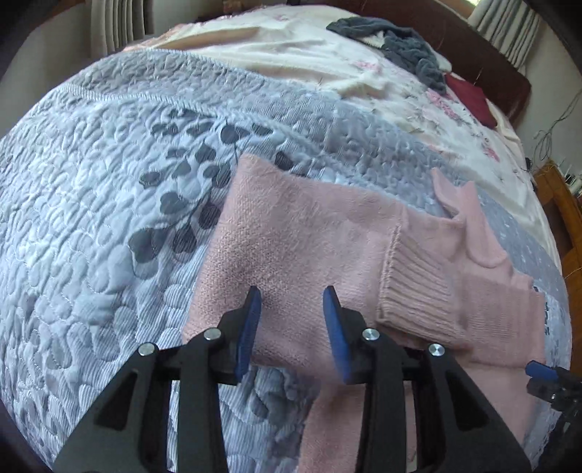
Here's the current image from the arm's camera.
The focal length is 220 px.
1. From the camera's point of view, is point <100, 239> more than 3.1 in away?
yep
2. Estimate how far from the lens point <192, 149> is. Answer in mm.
172 mm
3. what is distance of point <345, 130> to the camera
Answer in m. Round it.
0.25 m
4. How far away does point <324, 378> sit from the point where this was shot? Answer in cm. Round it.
12 cm
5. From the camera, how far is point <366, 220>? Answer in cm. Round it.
20 cm
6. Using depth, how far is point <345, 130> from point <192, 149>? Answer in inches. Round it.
7 in
